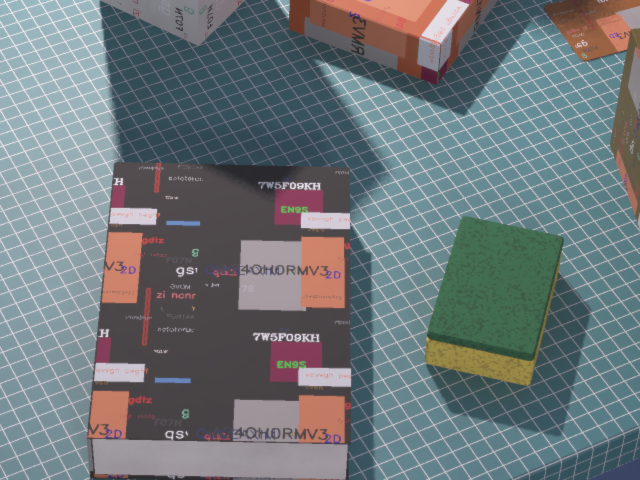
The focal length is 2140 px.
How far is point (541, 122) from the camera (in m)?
1.26
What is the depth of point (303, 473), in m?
1.07
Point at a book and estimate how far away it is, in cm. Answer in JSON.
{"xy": [224, 325], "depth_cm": 110.1}
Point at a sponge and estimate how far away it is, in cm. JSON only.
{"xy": [494, 300], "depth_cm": 112.7}
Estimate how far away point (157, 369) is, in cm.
108.1
